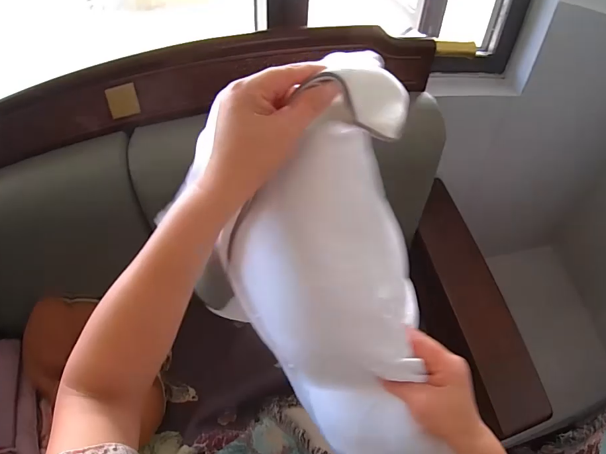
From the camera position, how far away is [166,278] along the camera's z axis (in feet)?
0.949

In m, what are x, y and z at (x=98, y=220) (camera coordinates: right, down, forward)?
(-0.417, -0.020, 0.752)

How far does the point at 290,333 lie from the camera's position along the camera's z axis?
0.367m

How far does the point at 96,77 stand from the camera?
0.684 meters

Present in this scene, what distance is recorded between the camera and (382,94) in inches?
13.20

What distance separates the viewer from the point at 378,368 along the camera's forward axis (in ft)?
1.059

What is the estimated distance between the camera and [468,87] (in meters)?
0.994

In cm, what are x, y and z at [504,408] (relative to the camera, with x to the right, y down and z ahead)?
(41.4, 37.7, 71.1)

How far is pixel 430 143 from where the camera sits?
80.5 cm

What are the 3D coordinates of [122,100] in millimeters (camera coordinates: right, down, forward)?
(-355, -246, 709)

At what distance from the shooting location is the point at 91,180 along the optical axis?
0.724 meters

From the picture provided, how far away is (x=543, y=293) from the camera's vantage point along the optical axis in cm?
128.7
